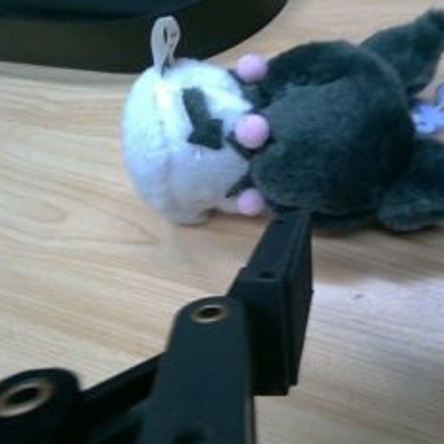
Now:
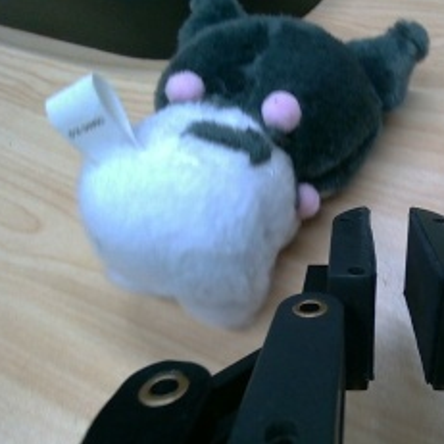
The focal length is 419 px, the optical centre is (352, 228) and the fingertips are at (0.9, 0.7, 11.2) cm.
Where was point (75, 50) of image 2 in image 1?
[74, 74]
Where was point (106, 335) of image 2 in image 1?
[133, 288]
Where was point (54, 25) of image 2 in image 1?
[52, 56]
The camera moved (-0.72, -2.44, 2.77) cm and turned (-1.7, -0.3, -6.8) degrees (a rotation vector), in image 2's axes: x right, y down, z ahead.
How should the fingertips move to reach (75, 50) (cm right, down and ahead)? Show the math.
Match in image 1: (74, 74)
Lens distortion: small
Corrected for the turn = (74, 74) rotated by (1.7, 0.3, 6.8) degrees = (95, 28)
Shift in y = 28 - 50 = -22 px
Pixels from centre = 28 - 228 = -200 px
Depth = (focal length × move down - pixels from centre × move ahead) / shift = (419 × (-2.44) - (-200) × 2.77) / (-22) = (-1022.36 - (-554)) / (-22) = -468.36 / (-22) = 21.3 cm
Right of the camera ≈ -14.3 cm
Down from the camera ≈ -9.1 cm
From the fingertips = (right, down, depth) - fingertips = (-14.3, -9.1, 21.3) - (0.9, 0.7, 11.2) = (-15.2, -9.8, 10.1) cm
Between the fingers? no
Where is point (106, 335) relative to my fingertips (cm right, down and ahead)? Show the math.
Match in image 1: (133, 288)
Lens distortion: small
Corrected for the turn = (133, 288) rotated by (1.7, 0.3, 6.8) degrees = (132, 249)
Shift in y = 249 - 335 = -86 px
Pixels from centre = 249 - 228 = 21 px
Depth = (focal length × move down - pixels from centre × move ahead) / shift = (419 × (-2.44) - 21 × 2.77) / (-86) = (-1022.36 - 58.17) / (-86) = -1080.53 / (-86) = 12.6 cm
Right of the camera = (x - centre x) × depth / focal length = (106 - 352) × 12.6 / 419 = -7.4 cm
Down from the camera = (y - centre y) × depth / focal length = (335 - 228) × 12.6 / 419 = 3.2 cm
From the fingertips = (right, down, depth) - fingertips = (-7.4, 3.2, 12.6) - (0.9, 0.7, 11.2) = (-8.3, 2.5, 1.4) cm
Between the fingers? no
